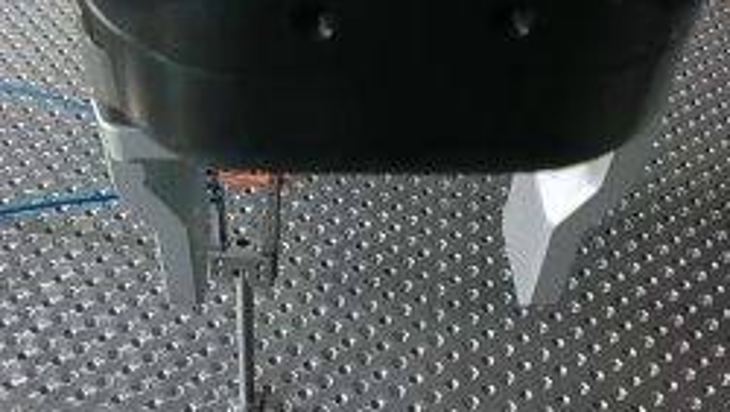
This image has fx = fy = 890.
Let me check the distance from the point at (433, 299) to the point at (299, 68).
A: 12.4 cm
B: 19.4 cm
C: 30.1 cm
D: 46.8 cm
D
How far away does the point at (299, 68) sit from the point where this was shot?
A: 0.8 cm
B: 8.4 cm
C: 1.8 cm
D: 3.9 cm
B
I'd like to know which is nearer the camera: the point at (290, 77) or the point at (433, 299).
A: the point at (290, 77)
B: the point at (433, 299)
A
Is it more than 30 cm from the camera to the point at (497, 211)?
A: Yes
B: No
A
